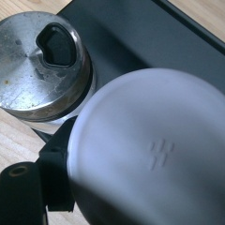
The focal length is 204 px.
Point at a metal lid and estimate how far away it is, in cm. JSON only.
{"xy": [31, 66], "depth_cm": 9.6}
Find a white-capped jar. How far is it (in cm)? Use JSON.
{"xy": [159, 145], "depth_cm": 6.0}
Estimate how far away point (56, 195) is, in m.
0.075
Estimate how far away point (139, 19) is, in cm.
22.9
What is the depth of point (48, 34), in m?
0.101
